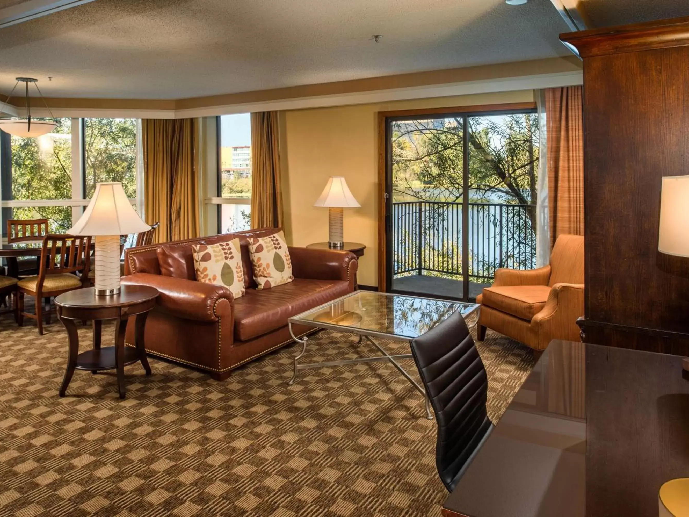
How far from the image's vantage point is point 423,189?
6.11m

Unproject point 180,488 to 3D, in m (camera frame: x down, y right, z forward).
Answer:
(0.97, -0.69, 2.33)

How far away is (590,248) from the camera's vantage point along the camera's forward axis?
8.37ft

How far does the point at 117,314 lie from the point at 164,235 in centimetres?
454

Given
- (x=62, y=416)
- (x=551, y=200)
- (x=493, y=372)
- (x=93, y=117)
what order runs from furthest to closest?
(x=93, y=117)
(x=551, y=200)
(x=493, y=372)
(x=62, y=416)

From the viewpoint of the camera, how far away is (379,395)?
134 inches

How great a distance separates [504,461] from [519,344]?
11.6 feet

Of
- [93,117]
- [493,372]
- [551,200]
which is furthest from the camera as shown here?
[93,117]

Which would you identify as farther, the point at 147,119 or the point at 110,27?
the point at 147,119

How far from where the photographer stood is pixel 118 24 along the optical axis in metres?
3.94

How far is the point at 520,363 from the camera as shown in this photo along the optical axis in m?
4.04

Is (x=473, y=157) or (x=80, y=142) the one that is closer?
(x=473, y=157)

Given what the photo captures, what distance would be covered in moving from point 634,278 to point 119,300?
2.74m

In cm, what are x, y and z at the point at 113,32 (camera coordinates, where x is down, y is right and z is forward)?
(-169, -173, 414)

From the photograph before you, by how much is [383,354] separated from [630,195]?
189cm

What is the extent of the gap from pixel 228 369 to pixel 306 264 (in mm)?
1609

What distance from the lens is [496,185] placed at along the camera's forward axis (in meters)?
5.70

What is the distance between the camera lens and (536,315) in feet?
12.8

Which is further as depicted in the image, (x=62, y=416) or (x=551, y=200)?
(x=551, y=200)

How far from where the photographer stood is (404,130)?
20.2ft

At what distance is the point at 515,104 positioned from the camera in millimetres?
5439

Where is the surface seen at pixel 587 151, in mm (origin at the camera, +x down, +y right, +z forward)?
(-472, 1077, 2518)

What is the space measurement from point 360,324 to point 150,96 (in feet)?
16.9
